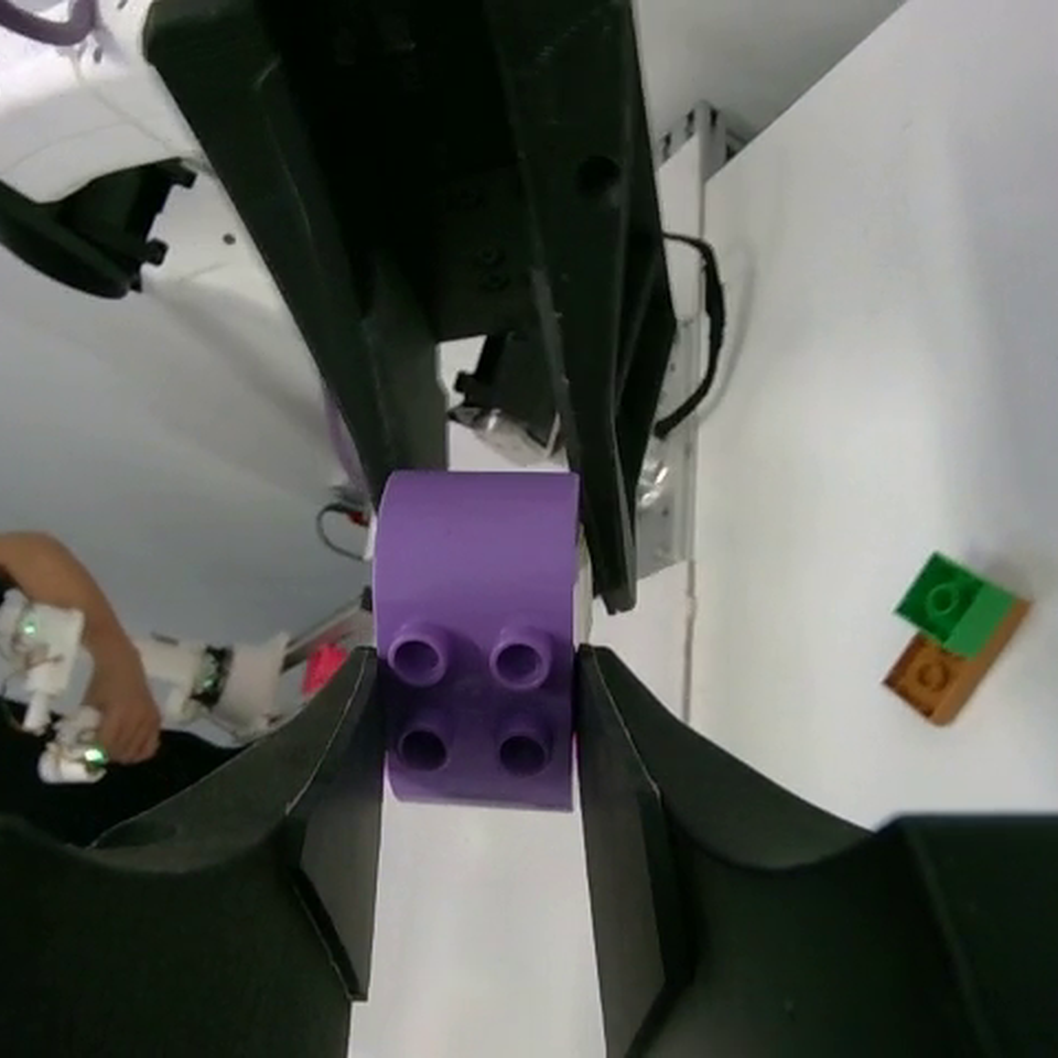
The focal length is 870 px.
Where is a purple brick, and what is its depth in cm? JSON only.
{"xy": [474, 549], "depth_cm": 13.3}
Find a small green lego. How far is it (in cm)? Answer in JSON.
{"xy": [951, 605], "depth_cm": 35.7}
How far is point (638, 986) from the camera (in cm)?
8.4
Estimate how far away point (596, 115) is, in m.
0.142
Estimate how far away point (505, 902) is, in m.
0.597
